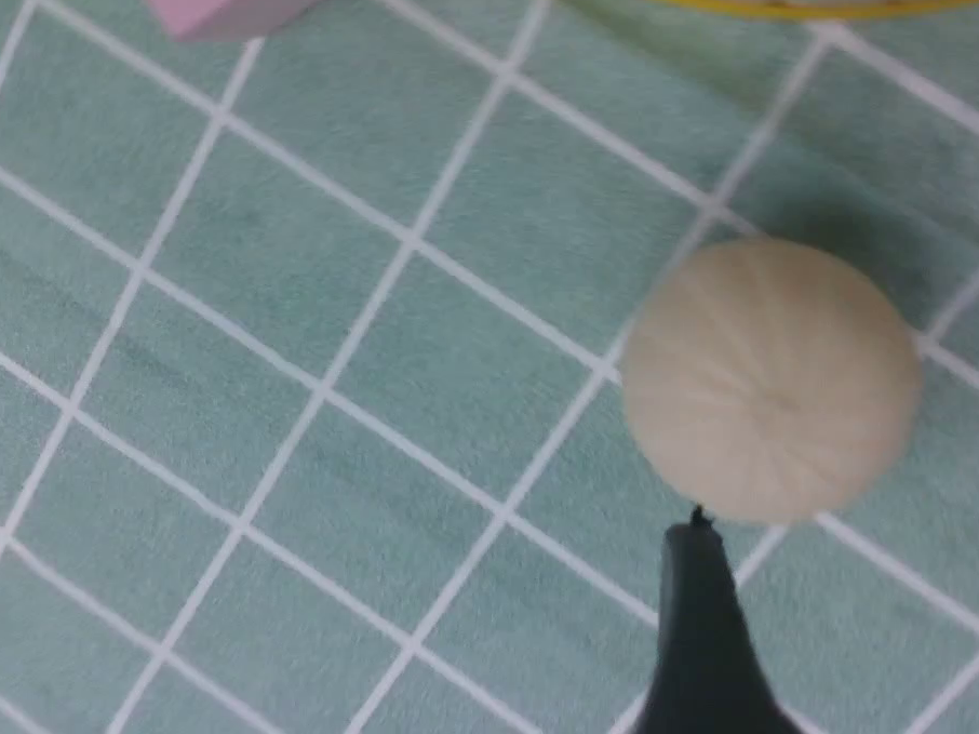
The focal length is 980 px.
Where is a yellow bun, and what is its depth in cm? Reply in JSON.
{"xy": [772, 378], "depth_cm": 16.4}
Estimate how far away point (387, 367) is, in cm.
21.7
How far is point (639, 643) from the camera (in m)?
0.218
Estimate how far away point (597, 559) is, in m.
0.216
